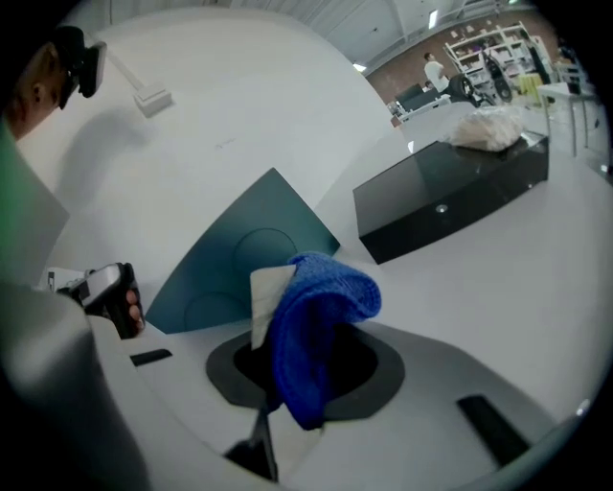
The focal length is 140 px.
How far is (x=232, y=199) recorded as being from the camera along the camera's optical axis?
12.63 inches

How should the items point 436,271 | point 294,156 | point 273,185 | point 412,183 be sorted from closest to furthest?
point 436,271
point 412,183
point 273,185
point 294,156

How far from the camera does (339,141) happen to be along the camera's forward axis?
1.863 feet

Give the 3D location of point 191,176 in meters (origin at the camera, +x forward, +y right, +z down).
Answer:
(0.265, -0.268, -0.153)

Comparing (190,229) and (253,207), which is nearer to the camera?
(253,207)

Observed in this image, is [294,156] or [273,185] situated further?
[294,156]

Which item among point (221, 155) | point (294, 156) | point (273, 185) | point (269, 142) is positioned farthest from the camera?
point (294, 156)

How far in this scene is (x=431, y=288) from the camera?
0.096 meters

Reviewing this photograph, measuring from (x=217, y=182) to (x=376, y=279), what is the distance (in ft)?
1.235

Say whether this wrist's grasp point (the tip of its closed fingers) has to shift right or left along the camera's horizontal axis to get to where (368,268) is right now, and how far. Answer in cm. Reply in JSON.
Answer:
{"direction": "right", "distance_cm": 7.8}

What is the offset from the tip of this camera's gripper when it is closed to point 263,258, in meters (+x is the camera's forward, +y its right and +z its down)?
(0.061, -0.044, -0.035)

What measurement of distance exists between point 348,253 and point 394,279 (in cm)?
8.1

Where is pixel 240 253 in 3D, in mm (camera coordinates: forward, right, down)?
(154, -74, 12)

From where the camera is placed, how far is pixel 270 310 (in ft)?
0.238

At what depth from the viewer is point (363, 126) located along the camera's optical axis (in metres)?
0.730

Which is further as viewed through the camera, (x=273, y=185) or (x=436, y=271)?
(x=273, y=185)

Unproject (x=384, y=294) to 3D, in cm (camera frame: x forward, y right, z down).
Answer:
(12.4, 7.4, 5.0)

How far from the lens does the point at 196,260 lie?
0.430ft

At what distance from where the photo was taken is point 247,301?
0.160 metres

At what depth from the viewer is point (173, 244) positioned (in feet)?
0.797

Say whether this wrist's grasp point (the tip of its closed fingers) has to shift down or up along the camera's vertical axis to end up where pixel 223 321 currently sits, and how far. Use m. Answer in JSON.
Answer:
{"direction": "down", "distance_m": 0.041}

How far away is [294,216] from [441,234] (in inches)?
6.42

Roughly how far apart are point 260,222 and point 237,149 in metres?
0.312

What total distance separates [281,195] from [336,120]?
0.703 m

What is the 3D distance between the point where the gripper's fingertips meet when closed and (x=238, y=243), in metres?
0.098

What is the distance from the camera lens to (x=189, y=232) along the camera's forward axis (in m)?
0.263

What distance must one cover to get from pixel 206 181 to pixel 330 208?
1.026ft
